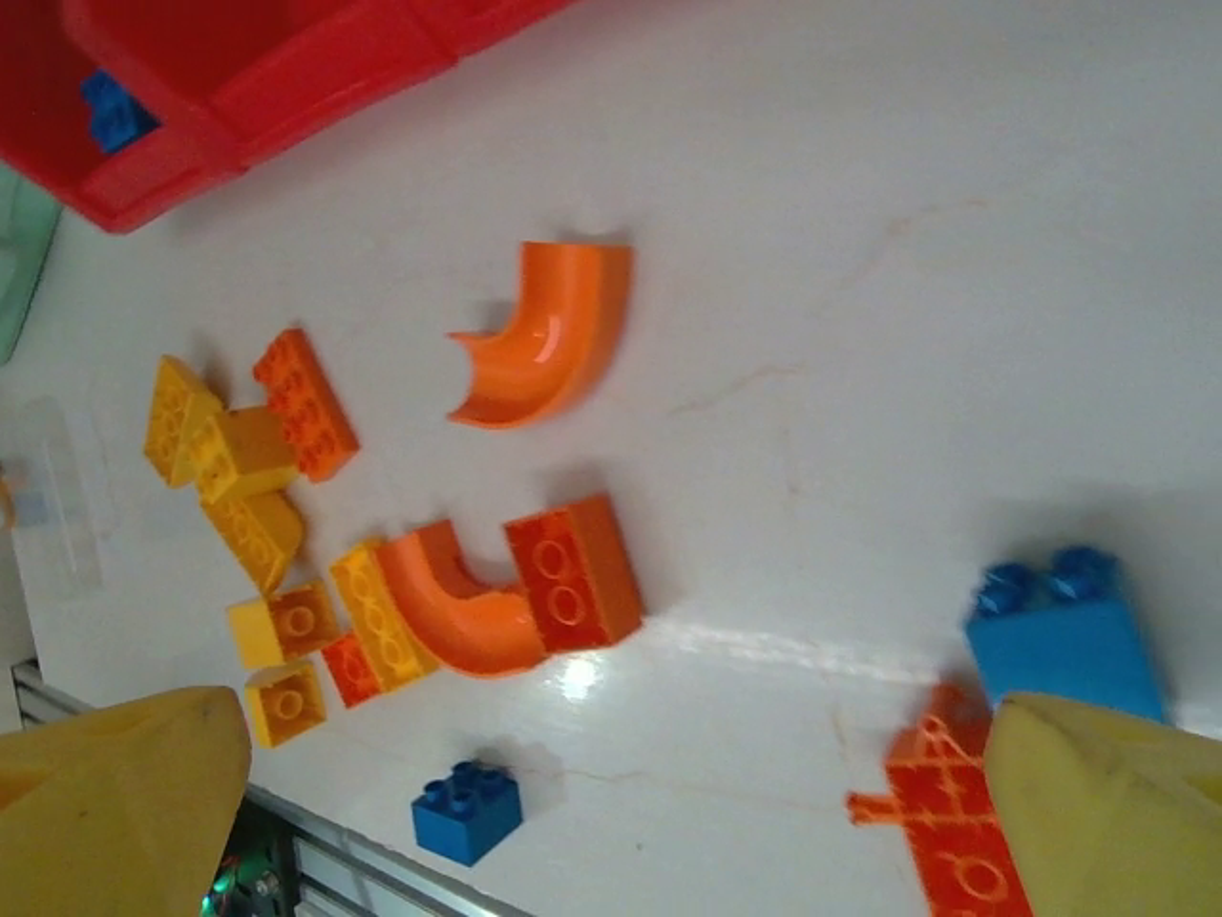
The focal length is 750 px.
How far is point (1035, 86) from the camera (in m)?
0.17
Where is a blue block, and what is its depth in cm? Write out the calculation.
Position in the image: (468, 810)
Endpoints: (423, 847), (507, 775)
Size in the image = √((507 − 423)² + (847 − 775)²) = 111 px
True size ≈ 4.2 cm
Distance = focal length × true size ÷ size in the image = 750 × 4.2 ÷ 111 = 28.4 cm
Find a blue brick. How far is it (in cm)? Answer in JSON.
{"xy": [121, 119], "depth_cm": 31.6}
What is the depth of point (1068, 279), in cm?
17.2
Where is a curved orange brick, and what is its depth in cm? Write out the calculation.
Position in the image: (554, 352)
Endpoints: (534, 421), (544, 244)
Size in the image = √((544 − 534)² + (421 − 244)²) = 177 px
True size ≈ 5.7 cm
Distance = focal length × true size ÷ size in the image = 750 × 5.7 ÷ 177 = 24.2 cm
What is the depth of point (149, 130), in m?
0.32
